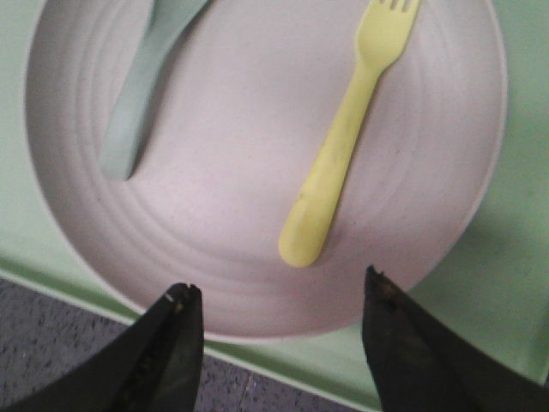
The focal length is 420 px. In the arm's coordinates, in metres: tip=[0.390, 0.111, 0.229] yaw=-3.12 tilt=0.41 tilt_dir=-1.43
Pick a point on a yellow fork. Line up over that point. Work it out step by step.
Yellow fork: pixel (383, 30)
Going straight down, the gripper lands at: (291, 265)
Gap right in the picture ≈ 0.052 m
Gap up in the picture ≈ 0.120 m
Picture right, in the arm's axes = (cos(yaw), sin(yaw)) = (cos(-3.12), sin(-3.12)) = (-1.000, -0.022)
Picture up, in the arm's axes = (-sin(yaw), cos(yaw)) = (0.022, -1.000)
Move = gap right × picture right + gap up × picture up = 0.052 × (-1.000, -0.022) + 0.120 × (0.022, -1.000) = (-0.049, -0.121) m
New position = tip + move = (0.390, 0.111) + (-0.049, -0.121) = (0.341, -0.010) m
Length of the move = √((-0.049)² + (-0.121)²) = 0.131 m
Lined up already (within 0.02 m)? 0.131 ≥ 0.02, so no
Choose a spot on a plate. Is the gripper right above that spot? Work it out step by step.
Plate: pixel (258, 75)
Going straight down, the gripper lands at: (291, 265)
Gap right in the picture ≈ -0.014 m
Gap up in the picture ≈ 0.101 m
Picture right, in the arm's axes = (cos(yaw), sin(yaw)) = (cos(-3.12), sin(-3.12)) = (-1.000, -0.022)
Picture up, in the arm's axes = (-sin(yaw), cos(yaw)) = (0.022, -1.000)
Move = gap right × picture right + gap up × picture up = -0.014 × (-1.000, -0.022) + 0.101 × (0.022, -1.000) = (0.016, -0.101) m
New position = tip + move = (0.390, 0.111) + (0.016, -0.101) = (0.406, 0.010) m
Length of the move = √(0.016² + (-0.101)²) = 0.102 m
Lined up (within 0.02 m)? 0.102 ≥ 0.02, so no
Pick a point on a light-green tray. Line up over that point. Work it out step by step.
Light-green tray: pixel (486, 291)
Going straight down, the gripper lands at: (291, 265)
Gap right in the picture ≈ 0.102 m
Gap up in the picture ≈ -0.015 m
Picture right, in the arm's axes = (cos(yaw), sin(yaw)) = (cos(-3.12), sin(-3.12)) = (-1.000, -0.022)
Picture up, in the arm's axes = (-sin(yaw), cos(yaw)) = (0.022, -1.000)
Move = gap right × picture right + gap up × picture up = 0.102 × (-1.000, -0.022) + (-0.015) × (0.022, -1.000) = (-0.102, 0.013) m
New position = tip + move = (0.390, 0.111) + (-0.102, 0.013) = (0.288, 0.124) m
Length of the move = √((-0.102)² + 0.013²) = 0.103 m
Lined up already (within 0.02 m)? 0.103 ≥ 0.02, so no
